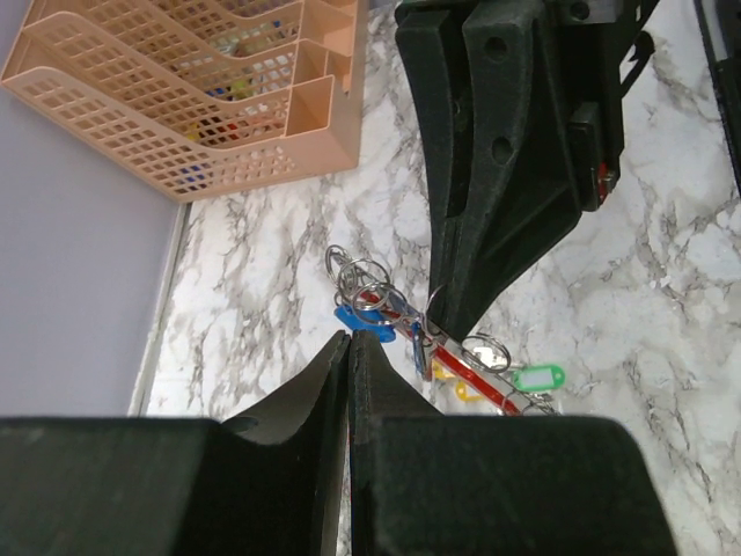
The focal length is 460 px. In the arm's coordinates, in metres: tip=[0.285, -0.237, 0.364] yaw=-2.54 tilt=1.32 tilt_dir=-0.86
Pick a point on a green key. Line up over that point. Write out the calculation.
Green key: pixel (544, 377)
Where the gripper would land: (506, 438)
Gap right in the image ≈ 0.044 m
Gap up in the image ≈ 0.055 m
Image right, in the arm's axes = (cos(yaw), sin(yaw)) = (cos(-2.54), sin(-2.54)) = (-0.824, -0.566)
Image up, in the arm's axes = (-sin(yaw), cos(yaw)) = (0.566, -0.824)
Move = gap right * image right + gap up * image up = 0.044 * (-0.824, -0.566) + 0.055 * (0.566, -0.824) = (-0.005, -0.070) m
Target = tip + move = (0.285, -0.237) + (-0.005, -0.070) = (0.280, -0.307) m
Distance to move = sqrt((-0.005)^2 + (-0.070)^2) = 0.070 m
Lined up to begin with (within 0.02 m)? 0.070 >= 0.02, so no
